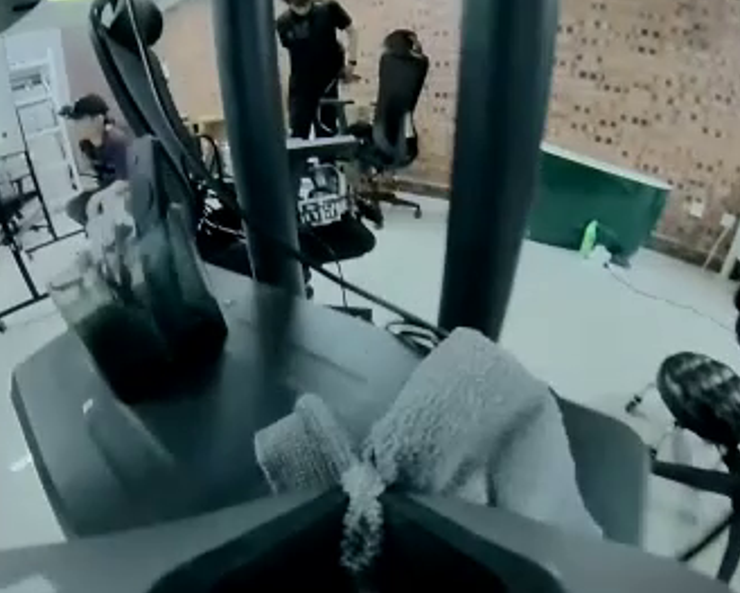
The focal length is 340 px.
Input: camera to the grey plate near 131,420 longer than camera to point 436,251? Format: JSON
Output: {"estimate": false}
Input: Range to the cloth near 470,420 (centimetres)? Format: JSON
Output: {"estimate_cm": 9.9}
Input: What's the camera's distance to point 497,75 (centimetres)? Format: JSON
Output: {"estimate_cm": 14.2}
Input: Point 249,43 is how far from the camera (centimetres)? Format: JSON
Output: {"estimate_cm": 22.0}
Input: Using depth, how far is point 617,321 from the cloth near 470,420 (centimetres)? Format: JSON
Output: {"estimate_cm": 167.2}
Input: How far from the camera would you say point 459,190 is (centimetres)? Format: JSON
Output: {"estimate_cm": 18.4}
